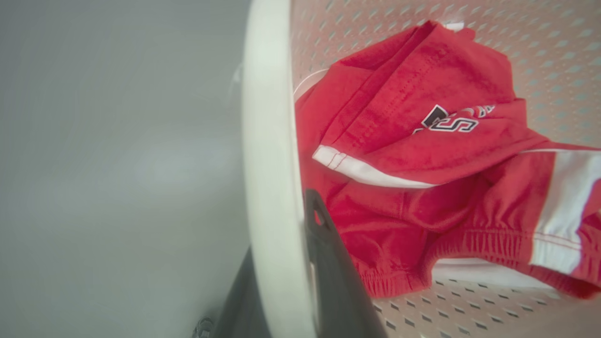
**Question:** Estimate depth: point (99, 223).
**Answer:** About 40.7 centimetres.

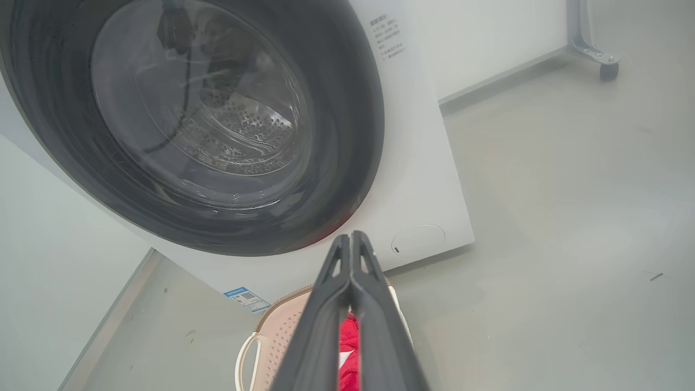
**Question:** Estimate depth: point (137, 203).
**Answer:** About 40.1 centimetres.

